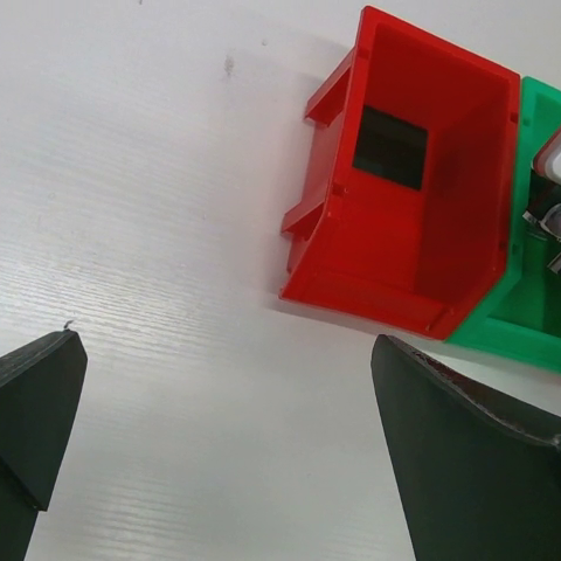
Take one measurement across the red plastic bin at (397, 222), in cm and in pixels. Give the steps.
Actual span ≈ 18.4 cm
Opposite edges: (378, 320), (436, 38)
Span in the image = √((436 − 378)² + (320 − 38)²) = 288 px
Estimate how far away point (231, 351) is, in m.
0.326
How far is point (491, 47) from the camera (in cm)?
43.5
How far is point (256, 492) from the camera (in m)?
0.316
